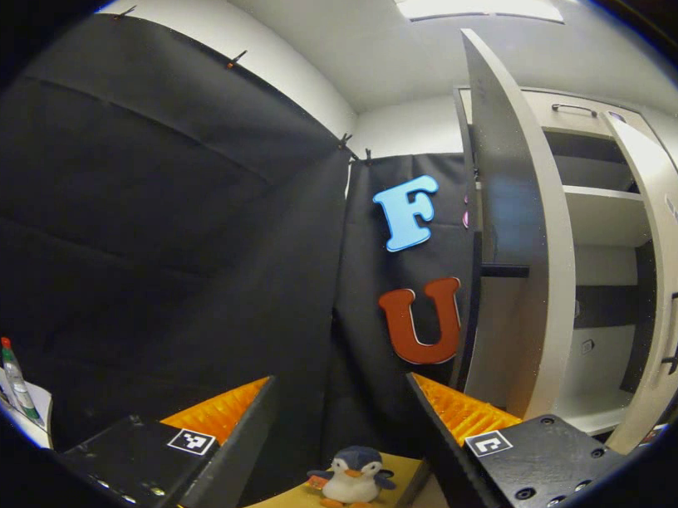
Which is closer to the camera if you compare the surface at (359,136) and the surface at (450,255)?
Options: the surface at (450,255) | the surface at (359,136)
the surface at (450,255)
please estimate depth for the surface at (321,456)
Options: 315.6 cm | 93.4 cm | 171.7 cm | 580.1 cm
93.4 cm
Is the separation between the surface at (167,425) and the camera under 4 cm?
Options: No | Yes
No
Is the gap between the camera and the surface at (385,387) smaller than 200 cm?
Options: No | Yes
Yes
